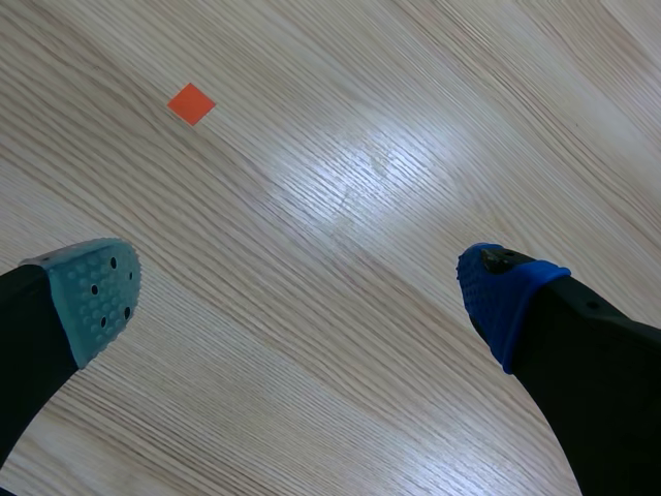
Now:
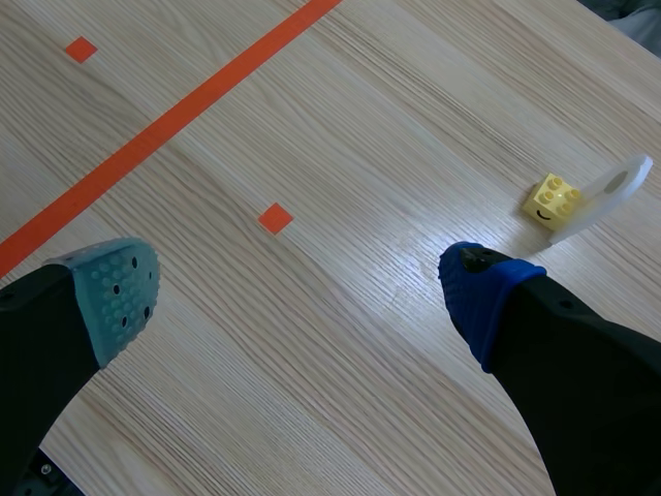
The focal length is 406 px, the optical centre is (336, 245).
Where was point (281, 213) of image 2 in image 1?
[198, 97]
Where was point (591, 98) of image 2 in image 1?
out of view
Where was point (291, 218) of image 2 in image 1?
[212, 104]
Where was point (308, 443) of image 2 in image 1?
[258, 370]
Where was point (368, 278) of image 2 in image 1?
[313, 177]
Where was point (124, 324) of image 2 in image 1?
on the gripper
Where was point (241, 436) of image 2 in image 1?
[176, 372]
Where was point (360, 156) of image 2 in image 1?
[294, 26]
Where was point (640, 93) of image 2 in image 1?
out of view
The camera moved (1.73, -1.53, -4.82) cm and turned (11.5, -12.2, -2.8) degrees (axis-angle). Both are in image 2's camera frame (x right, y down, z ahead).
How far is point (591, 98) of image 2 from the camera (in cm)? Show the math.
Same point in image 1: out of view, so can't triangulate
Depth ≈ 39.4 cm
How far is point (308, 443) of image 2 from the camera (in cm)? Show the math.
Same point in image 1: (258, 370)
Lens distortion: small
Corrected for the turn = (258, 370) rotated by (-11.5, 12.2, 2.8) degrees = (334, 461)
Shift in x = 334 − 308 = 26 px
Pixels from centre = 334 − 336 = -2 px
Depth = (focal length × move right − pixels from centre × move ahead) ÷ shift = (406 × 1.73 − (-2) × (-4.82)) ÷ 26 = (702.38 − 9.64) ÷ 26 = 692.74 ÷ 26 = 26.6 cm
